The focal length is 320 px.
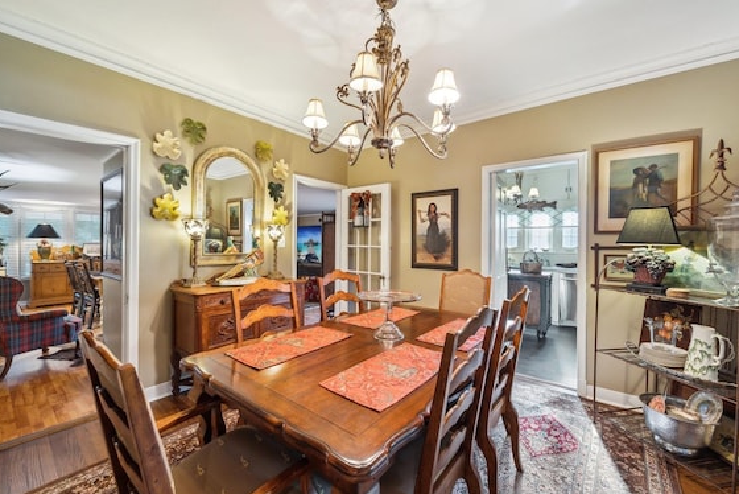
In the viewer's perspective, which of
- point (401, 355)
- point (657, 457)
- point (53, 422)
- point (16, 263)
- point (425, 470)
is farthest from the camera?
point (16, 263)

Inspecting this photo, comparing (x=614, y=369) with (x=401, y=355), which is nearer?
(x=401, y=355)

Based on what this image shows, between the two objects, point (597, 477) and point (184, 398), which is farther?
point (184, 398)

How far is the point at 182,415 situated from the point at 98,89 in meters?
2.42

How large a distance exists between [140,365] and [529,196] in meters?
5.56

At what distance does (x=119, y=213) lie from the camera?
2836 mm

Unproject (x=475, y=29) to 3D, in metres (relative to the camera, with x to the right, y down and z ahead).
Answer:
(0.68, -1.39, 1.98)

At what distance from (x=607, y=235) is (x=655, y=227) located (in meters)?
0.54

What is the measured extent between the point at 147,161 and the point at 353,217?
88.1 inches

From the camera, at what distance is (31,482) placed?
1.76m

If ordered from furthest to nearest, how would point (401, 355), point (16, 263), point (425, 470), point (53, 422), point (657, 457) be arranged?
1. point (16, 263)
2. point (53, 422)
3. point (657, 457)
4. point (401, 355)
5. point (425, 470)

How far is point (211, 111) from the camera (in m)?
2.89

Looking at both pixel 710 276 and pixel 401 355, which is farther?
pixel 710 276

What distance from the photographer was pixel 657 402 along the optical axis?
6.76 ft

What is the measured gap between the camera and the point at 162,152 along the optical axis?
2.58 m

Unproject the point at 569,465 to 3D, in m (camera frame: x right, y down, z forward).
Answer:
(1.18, 1.28, 1.88)

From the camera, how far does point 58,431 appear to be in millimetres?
2215

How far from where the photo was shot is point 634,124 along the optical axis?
2.46 metres

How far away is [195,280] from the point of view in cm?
269

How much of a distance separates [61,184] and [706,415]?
8565 mm

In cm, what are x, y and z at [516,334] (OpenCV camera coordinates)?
(77, 46, 165)

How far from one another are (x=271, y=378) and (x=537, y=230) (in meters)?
5.30

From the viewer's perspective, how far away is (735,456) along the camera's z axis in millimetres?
1571
